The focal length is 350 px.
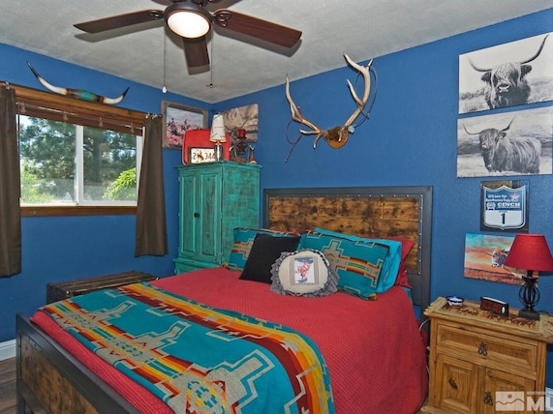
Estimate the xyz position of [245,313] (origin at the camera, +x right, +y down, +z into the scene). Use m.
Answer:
(-0.17, 0.58, 1.89)

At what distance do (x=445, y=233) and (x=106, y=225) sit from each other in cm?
308

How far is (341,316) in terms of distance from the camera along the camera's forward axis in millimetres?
1901

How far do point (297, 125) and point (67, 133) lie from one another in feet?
7.25

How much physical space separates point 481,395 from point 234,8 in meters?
2.79

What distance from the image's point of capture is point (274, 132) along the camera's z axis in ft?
12.3

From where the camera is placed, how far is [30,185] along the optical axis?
3012mm

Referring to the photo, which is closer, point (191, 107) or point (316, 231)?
point (316, 231)

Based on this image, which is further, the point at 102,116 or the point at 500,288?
the point at 102,116

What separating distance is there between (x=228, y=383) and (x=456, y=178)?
2169 mm

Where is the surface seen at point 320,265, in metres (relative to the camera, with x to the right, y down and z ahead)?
(0.29, 0.39, 2.34)

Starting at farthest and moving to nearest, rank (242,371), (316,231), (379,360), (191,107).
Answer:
(191,107) > (316,231) > (379,360) > (242,371)

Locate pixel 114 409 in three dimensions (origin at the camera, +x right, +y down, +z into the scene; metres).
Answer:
(-0.54, 0.68, 1.15)

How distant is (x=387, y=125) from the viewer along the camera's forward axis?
2914mm

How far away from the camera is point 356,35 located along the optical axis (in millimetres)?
2611

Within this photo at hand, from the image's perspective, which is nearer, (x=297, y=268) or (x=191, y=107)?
(x=297, y=268)

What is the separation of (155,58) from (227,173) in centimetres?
122

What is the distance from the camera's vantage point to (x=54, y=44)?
2760 millimetres

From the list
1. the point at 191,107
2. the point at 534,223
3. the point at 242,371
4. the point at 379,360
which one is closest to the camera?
the point at 242,371

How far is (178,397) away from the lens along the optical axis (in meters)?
1.13

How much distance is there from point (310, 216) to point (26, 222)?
98.8 inches

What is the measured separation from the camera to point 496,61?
2.41 m

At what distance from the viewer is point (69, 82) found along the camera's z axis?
10.3ft
